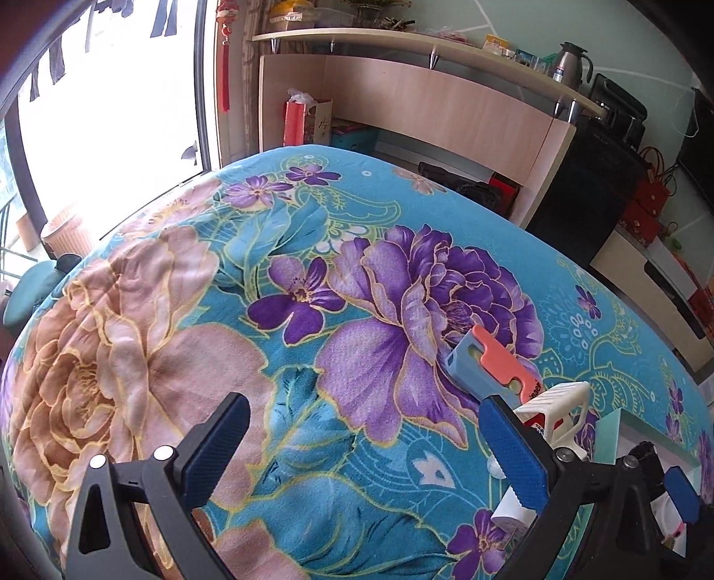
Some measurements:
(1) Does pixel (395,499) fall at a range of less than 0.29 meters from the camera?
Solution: Yes.
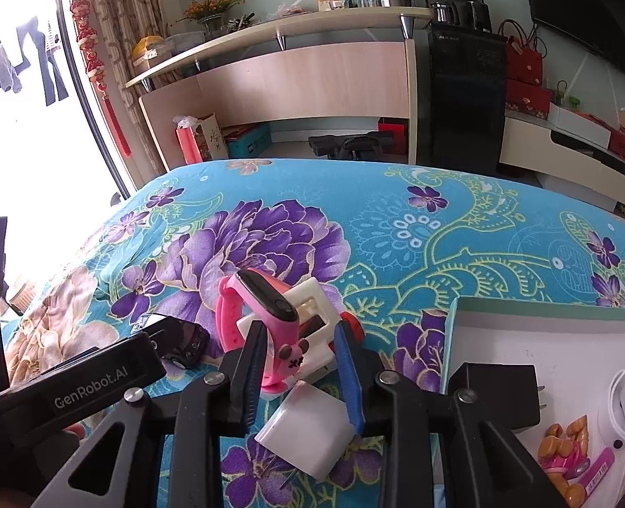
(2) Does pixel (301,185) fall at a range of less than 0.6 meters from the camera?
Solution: Yes.
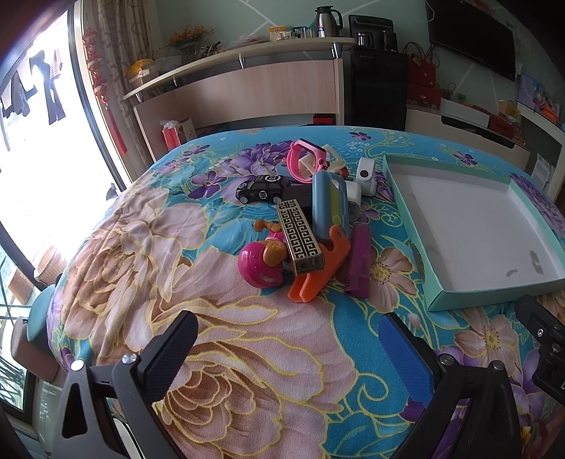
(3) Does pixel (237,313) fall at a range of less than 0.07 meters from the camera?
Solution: No.
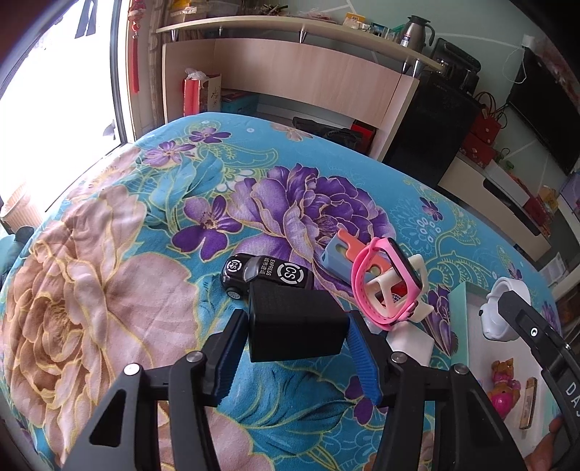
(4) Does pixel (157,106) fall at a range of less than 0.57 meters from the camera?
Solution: No.
